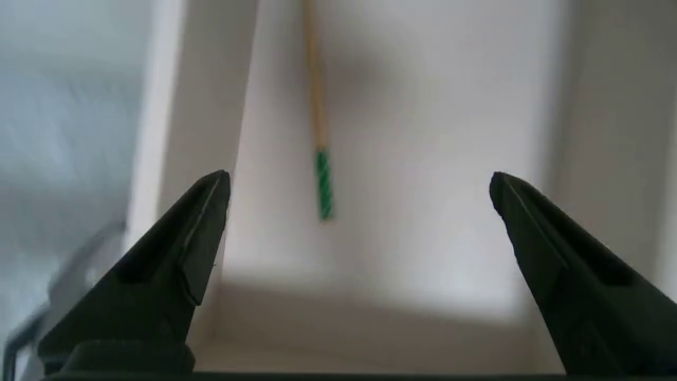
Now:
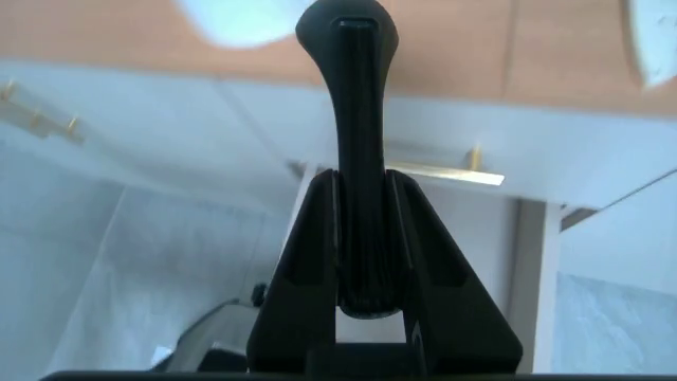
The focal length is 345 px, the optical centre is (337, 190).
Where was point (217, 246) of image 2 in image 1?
[103, 157]
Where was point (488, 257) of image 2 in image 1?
[507, 131]
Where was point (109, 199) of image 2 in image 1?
out of view
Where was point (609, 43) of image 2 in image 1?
out of view
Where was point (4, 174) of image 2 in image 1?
out of view
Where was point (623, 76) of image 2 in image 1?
out of view
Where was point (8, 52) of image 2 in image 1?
out of view
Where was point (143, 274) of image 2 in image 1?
out of view
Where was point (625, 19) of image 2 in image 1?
out of view
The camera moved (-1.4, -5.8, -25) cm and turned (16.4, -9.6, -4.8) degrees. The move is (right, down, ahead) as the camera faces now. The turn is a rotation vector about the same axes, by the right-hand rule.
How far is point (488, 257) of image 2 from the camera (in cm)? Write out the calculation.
Same point in image 1: (507, 131)
Lens distortion: small
Without the rotation = (507, 131) rotated by (-16.4, 9.6, 4.8) degrees = (586, 248)
Disparity in x = 586 - 488 = 98 px
Pixels from centre = 586 - 337 = 249 px
Depth = (focal length * move right - pixels from centre * move ahead) / disparity = (345 * (-1.4) - 249 * (-25)) / 98 = (-483 - (-6225)) / 98 = 5742 / 98 = 58.6 cm
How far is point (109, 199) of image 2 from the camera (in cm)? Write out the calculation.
Same point in image 1: out of view, so can't triangulate
Depth ~ 115.2 cm
